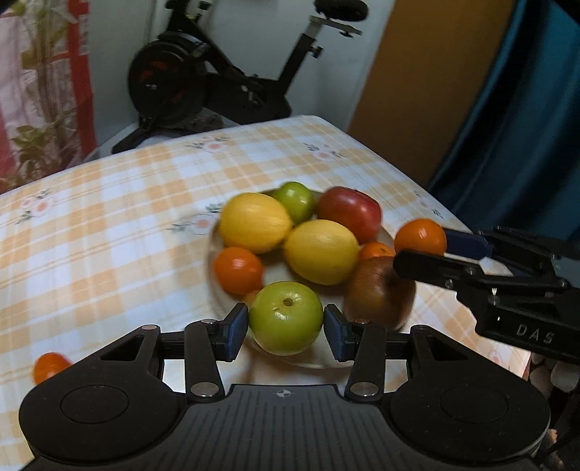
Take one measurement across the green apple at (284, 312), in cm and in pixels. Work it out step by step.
True span ≈ 4.4 cm
Edges: (280, 281), (291, 355)
Span in pixels = √((291 - 280)² + (355 - 281)²) = 75 px
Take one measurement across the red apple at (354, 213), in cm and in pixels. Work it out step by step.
True span ≈ 6.6 cm
Edges: (323, 193), (379, 230)
Span in pixels = √((379 - 323)² + (230 - 193)²) = 67 px
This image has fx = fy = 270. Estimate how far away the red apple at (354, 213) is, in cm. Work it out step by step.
Depth = focal length · true span / span in pixels = 270 · 6.6 / 67 = 26.6 cm
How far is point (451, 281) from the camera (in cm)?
12.6
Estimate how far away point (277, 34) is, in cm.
100.8
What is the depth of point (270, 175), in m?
0.355
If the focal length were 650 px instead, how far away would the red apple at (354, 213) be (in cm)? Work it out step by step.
Depth = focal length · true span / span in pixels = 650 · 6.6 / 67 = 64.0 cm
